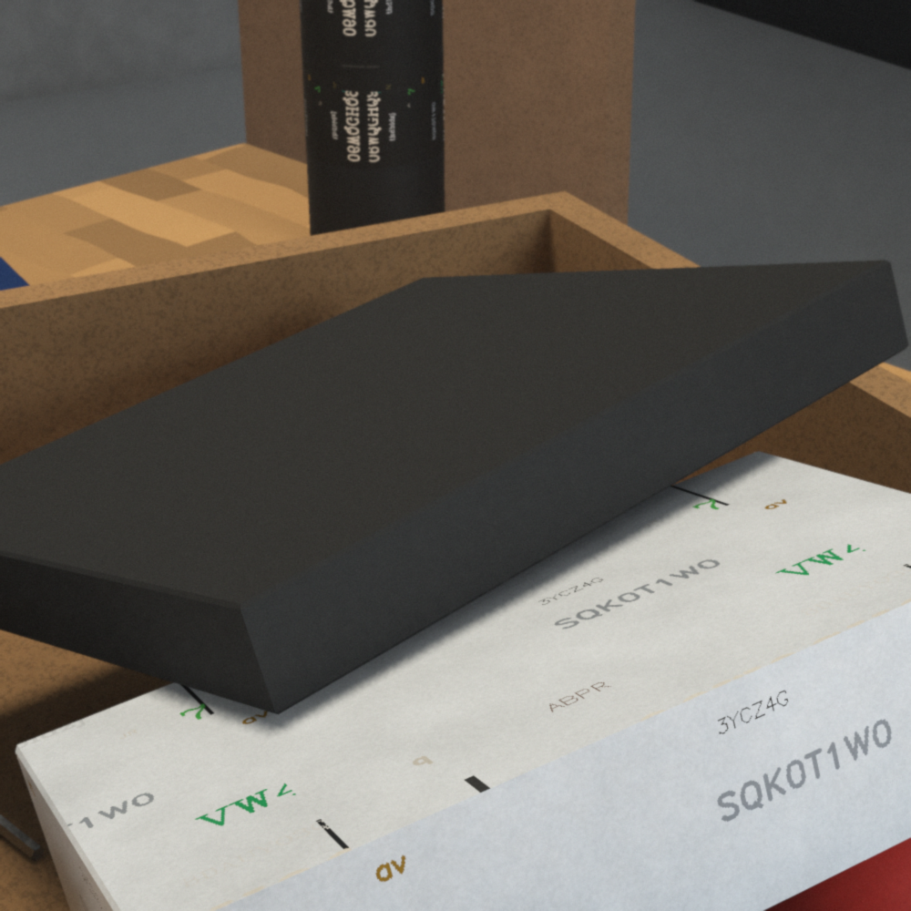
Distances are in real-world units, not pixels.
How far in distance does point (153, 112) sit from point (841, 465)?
362.7 cm

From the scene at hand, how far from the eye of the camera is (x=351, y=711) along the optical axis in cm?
32.2

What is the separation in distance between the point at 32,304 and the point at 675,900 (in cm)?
32.1

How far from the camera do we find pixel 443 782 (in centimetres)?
28.6

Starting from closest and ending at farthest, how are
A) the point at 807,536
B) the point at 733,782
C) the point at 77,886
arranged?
1. the point at 733,782
2. the point at 77,886
3. the point at 807,536

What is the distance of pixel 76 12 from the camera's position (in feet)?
13.320

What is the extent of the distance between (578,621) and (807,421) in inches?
7.81

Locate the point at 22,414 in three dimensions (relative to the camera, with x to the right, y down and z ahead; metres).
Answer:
(-0.132, -0.012, 0.562)

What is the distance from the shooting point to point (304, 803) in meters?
0.291

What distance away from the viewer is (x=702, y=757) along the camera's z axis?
295mm

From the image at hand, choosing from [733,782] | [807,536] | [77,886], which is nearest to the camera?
[733,782]

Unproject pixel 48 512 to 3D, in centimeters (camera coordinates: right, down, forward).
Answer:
(-9.2, 1.3, 42.0)

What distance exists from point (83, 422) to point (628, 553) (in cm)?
25.9

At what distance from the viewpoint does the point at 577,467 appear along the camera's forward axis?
36.8 cm

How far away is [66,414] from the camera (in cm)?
56.9

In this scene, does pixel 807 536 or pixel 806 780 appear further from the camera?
pixel 807 536

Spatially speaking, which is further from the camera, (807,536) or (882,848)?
(807,536)

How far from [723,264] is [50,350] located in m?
2.646

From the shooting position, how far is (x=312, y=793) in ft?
0.965

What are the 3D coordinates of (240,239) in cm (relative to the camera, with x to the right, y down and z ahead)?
(-9.5, -9.5, 81.6)

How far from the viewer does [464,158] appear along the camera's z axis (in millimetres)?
1997

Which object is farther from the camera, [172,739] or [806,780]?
[172,739]

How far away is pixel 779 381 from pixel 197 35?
399.1 cm
